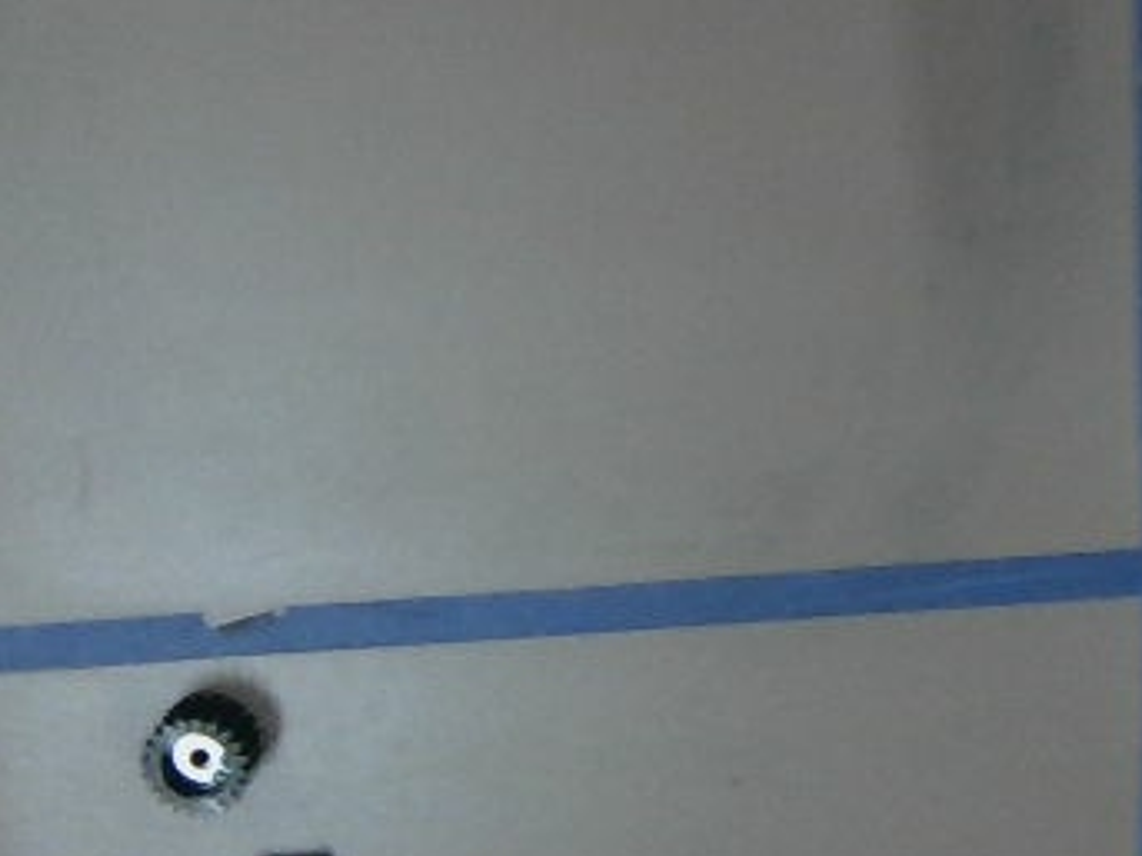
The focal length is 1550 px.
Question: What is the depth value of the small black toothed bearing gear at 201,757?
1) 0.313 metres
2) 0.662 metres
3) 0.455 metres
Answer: 1)

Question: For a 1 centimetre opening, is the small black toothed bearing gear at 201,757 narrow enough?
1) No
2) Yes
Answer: 1)

